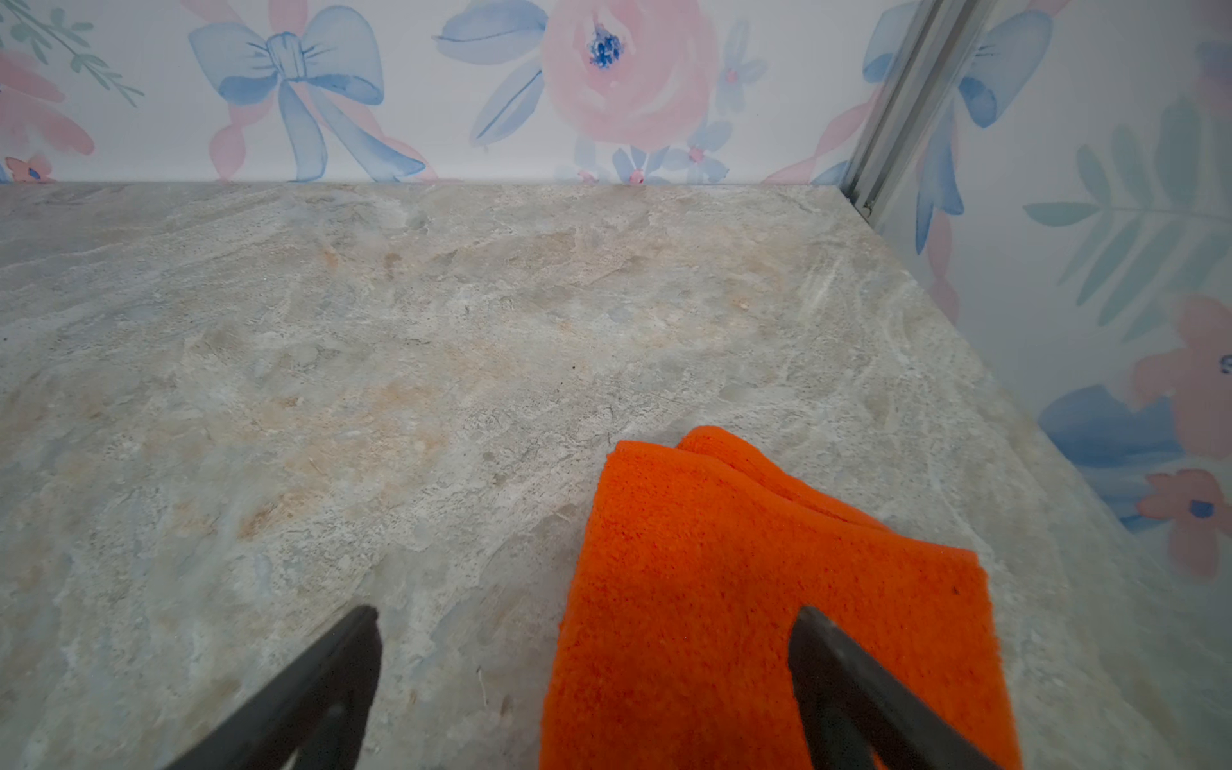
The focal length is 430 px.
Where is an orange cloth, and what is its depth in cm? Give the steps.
Location: (767, 600)
Edges: (568, 598), (990, 598)
Size in the image = 990 - 568 = 422 px
True size ≈ 15.5 cm
Distance = focal length · true size / size in the image = 430 · 15.5 / 422 = 15.8 cm
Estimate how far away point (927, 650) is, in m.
0.15
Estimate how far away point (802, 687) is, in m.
0.09
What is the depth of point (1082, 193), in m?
0.25
